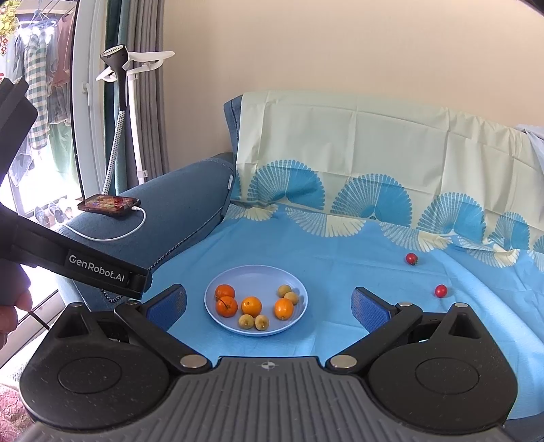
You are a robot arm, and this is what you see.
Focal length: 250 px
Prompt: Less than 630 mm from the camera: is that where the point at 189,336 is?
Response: yes

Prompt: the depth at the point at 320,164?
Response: Looks like 783 mm.

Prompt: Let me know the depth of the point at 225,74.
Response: 919 mm, roughly.

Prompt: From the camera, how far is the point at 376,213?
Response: Maybe 772 mm.

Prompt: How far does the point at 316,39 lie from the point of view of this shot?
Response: Around 736 mm.

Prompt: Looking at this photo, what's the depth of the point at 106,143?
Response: The depth is 888 mm.

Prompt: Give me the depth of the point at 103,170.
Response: The depth is 1010 mm.

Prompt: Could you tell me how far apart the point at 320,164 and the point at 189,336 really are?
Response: The distance is about 627 mm.

